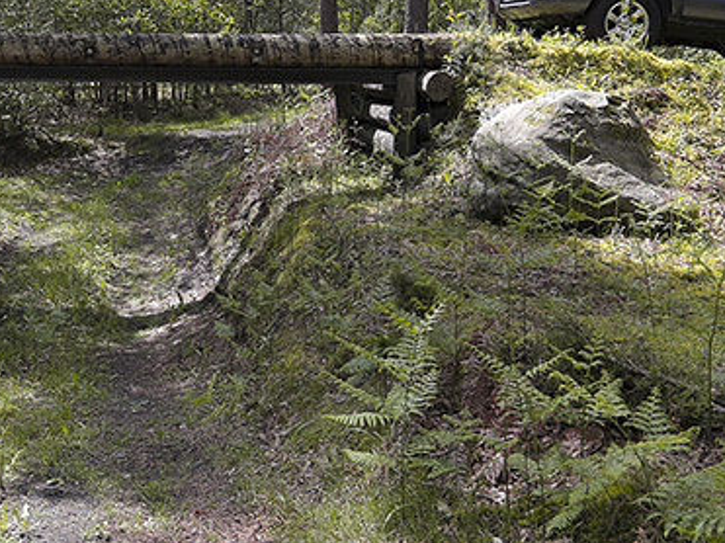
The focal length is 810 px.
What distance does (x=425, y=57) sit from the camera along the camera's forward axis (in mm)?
9600

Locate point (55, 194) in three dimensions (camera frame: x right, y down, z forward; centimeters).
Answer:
(-641, -153, 1614)

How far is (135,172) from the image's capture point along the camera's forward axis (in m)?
19.2

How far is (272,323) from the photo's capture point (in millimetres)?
7663

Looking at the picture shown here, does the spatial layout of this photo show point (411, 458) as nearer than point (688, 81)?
Yes

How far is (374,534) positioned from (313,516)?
0.41 m

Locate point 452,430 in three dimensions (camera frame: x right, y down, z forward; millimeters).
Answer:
(410, 829, 4983)

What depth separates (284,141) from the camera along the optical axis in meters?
13.4

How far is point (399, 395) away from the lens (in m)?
4.87

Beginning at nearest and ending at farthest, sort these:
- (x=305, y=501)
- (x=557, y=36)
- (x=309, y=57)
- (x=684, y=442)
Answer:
(x=684, y=442) → (x=305, y=501) → (x=309, y=57) → (x=557, y=36)

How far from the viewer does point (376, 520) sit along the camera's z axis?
15.5 feet

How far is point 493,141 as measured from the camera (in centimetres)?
793

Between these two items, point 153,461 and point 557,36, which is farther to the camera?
point 557,36

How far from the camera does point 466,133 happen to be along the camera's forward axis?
9.48 metres

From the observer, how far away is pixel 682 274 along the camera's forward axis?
21.8 feet

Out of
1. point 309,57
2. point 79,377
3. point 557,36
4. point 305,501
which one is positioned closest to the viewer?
point 305,501

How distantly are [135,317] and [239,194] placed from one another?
11.6 feet

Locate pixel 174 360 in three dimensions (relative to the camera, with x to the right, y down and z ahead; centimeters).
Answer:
(-191, 89, 822)

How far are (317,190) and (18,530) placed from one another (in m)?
5.82

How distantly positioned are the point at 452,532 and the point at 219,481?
5.71 feet

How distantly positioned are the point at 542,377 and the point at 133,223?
36.5ft

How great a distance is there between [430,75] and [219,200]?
17.8 feet

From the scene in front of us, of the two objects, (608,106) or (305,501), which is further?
(608,106)
